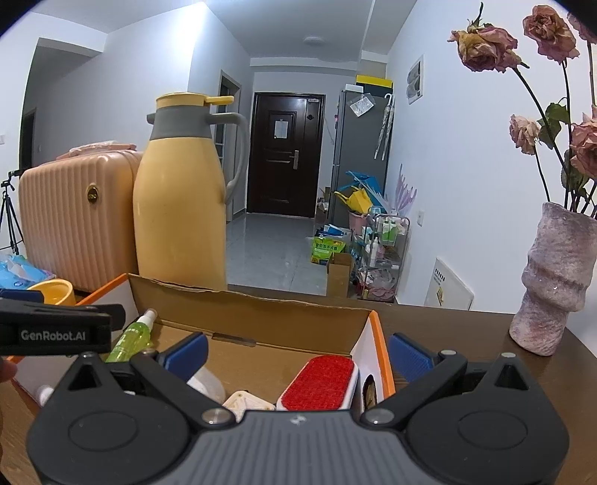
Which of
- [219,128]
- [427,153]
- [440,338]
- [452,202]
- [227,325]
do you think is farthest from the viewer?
[219,128]

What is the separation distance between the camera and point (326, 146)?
4.041 meters

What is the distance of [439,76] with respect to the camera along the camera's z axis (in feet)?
3.917

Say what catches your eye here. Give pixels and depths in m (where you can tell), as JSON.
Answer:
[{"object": "dark wood counter", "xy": [466, 336], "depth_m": 0.380}, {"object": "tripod", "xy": [9, 216]}, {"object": "dark door", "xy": [286, 157], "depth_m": 4.187}, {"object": "grey cabinet", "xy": [362, 149], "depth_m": 2.581}, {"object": "mottled pink vase", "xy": [556, 276]}]

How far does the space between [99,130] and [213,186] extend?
319.8 centimetres

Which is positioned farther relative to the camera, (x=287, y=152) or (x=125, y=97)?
(x=287, y=152)

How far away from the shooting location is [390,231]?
1.743 metres

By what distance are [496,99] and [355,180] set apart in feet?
6.116

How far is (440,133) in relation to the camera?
1.285 metres

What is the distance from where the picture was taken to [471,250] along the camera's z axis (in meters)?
0.976

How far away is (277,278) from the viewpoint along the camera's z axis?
2434mm

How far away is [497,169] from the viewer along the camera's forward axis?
77.8 centimetres

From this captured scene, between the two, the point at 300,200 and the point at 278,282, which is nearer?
the point at 278,282

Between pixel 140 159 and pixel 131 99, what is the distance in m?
2.788

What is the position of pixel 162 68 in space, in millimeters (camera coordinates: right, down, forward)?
(-1360, -2004, 1964)

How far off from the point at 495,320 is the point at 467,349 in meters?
0.151

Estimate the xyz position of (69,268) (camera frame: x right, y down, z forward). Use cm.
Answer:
(-39.3, -0.2, 35.2)

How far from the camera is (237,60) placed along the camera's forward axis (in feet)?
9.812
